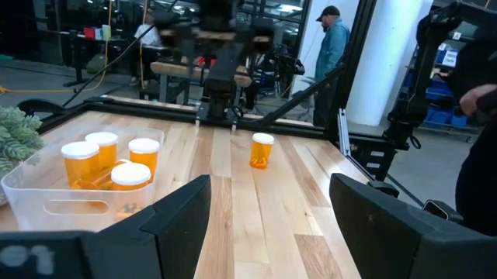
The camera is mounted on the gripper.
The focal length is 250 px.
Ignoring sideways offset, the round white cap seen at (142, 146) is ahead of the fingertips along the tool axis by 22.2 cm.
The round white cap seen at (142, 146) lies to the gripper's left.
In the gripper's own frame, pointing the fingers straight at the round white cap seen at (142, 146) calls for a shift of 15.8 cm left and 6.6 cm down.
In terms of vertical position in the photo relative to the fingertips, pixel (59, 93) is further up.
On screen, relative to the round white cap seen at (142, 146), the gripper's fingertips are lower.
